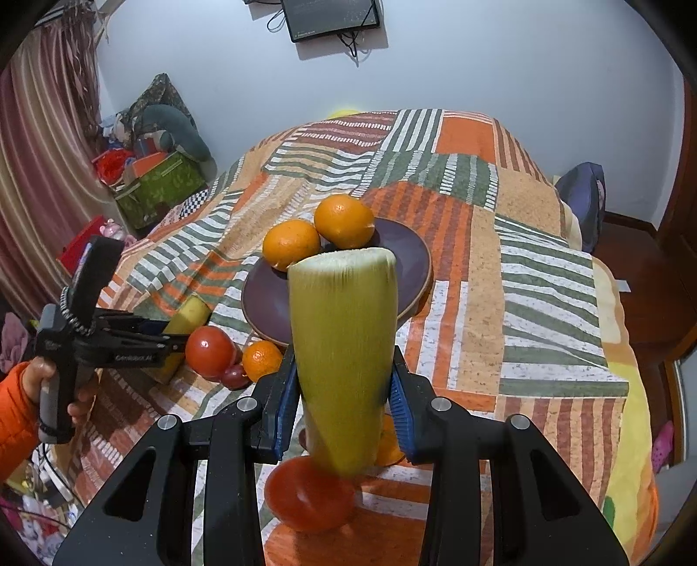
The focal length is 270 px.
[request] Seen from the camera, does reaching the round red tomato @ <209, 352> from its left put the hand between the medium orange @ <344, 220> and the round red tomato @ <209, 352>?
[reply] no
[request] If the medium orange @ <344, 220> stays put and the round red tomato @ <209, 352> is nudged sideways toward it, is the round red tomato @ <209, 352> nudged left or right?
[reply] right
